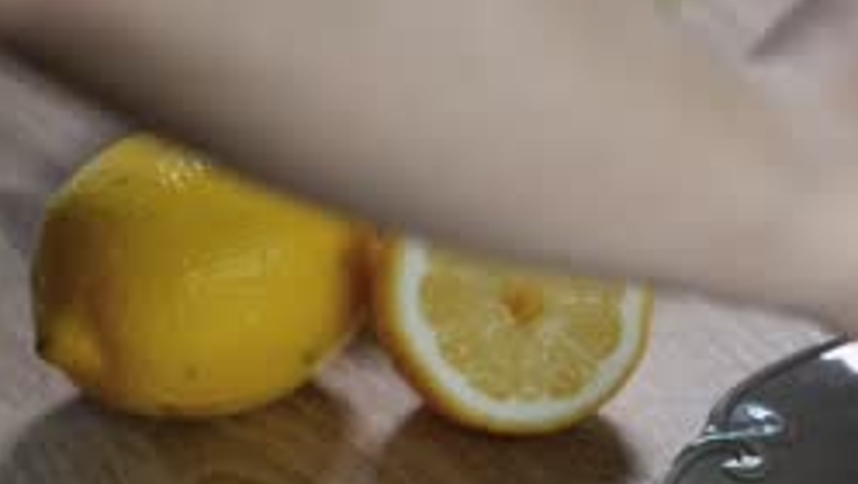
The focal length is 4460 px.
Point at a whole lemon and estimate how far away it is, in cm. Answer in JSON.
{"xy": [188, 285], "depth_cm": 99.3}
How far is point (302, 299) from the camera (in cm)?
100.8
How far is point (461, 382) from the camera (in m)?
1.007
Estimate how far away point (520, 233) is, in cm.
72.2
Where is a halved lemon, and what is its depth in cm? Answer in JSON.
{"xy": [506, 337], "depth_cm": 101.1}
